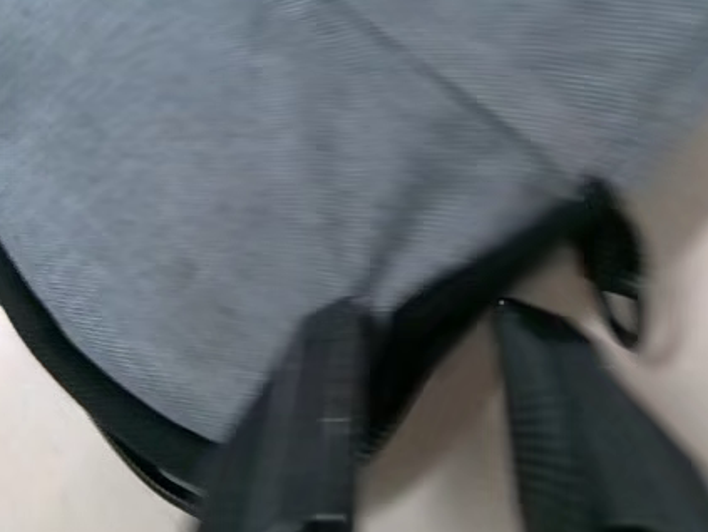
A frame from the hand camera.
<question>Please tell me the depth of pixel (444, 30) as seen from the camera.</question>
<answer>10.1 cm</answer>
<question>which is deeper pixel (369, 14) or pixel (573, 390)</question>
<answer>Pixel (369, 14)</answer>
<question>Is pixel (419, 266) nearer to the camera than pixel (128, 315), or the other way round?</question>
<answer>Pixel (419, 266)</answer>
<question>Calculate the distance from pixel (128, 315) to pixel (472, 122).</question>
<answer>7.3 cm</answer>
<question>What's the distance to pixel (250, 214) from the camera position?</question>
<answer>11.2 cm</answer>
